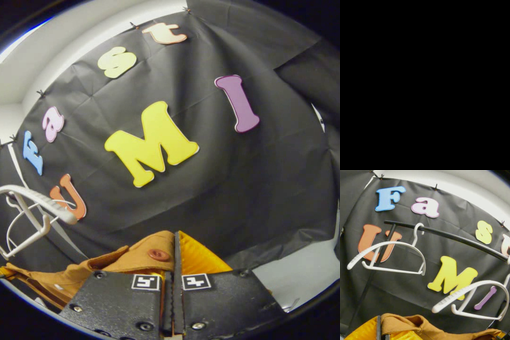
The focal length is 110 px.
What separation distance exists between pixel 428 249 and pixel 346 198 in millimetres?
780

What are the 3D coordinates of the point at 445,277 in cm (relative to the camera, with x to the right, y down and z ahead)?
(15.4, 17.3, 75.1)

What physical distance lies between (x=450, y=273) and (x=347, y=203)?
0.982 meters

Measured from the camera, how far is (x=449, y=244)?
78.3 centimetres

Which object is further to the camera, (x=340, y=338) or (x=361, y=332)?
(x=340, y=338)

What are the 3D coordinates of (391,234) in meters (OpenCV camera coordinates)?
(-0.118, -0.087, 0.378)

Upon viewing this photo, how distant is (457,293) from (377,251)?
6.78 inches

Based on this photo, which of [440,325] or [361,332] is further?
[440,325]

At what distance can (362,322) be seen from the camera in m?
0.637

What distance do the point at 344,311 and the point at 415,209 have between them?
3.908ft

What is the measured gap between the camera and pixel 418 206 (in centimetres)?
80.7

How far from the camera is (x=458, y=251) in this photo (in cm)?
78.8

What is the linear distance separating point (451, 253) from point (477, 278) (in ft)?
1.018

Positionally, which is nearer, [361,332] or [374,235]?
[361,332]

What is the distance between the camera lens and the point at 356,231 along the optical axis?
0.690 metres

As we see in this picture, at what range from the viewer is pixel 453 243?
0.788 meters

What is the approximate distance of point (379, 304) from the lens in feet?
2.167

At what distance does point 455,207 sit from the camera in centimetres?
87.1

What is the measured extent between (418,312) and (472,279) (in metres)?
0.489

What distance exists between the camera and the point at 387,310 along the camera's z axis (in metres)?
0.664

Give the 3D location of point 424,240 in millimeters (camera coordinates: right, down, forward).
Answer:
(2, -112, 760)
